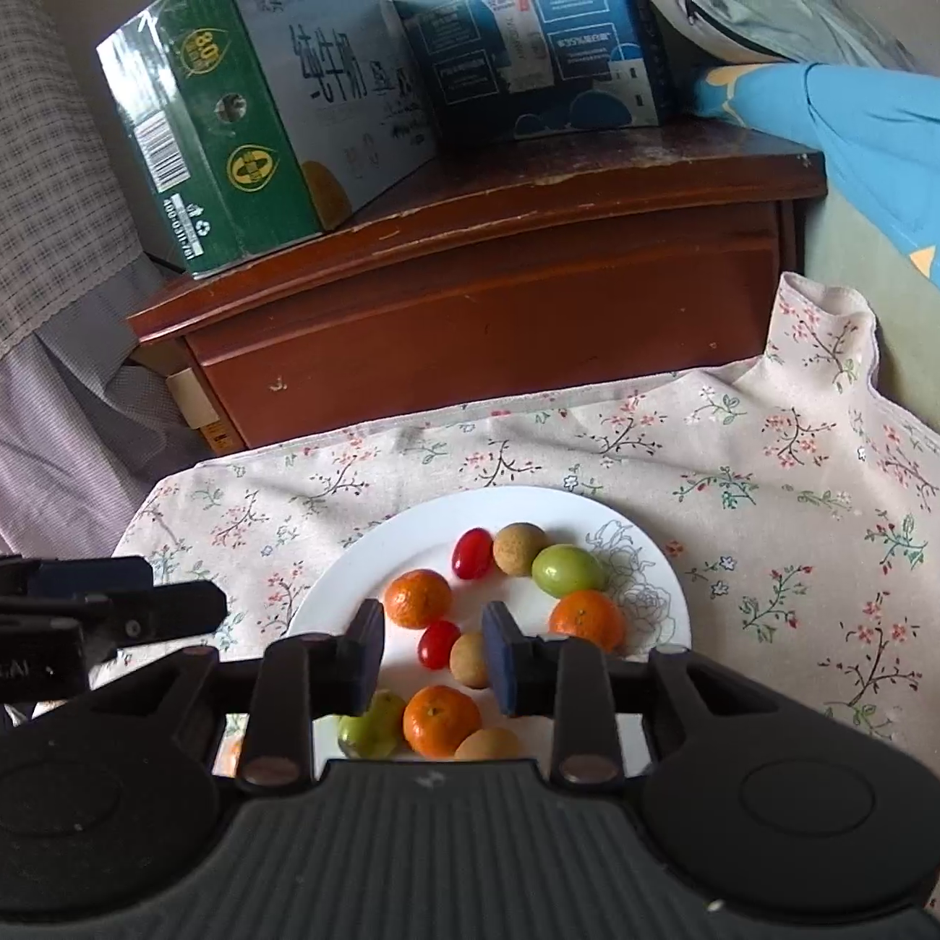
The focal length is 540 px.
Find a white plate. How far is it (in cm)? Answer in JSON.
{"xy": [422, 536], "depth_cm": 31.4}
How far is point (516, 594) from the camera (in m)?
0.270
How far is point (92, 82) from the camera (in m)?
0.478
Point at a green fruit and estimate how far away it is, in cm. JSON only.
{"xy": [563, 569], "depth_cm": 24.5}
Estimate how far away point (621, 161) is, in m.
0.261
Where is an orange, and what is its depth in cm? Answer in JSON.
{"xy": [442, 716], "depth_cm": 20.8}
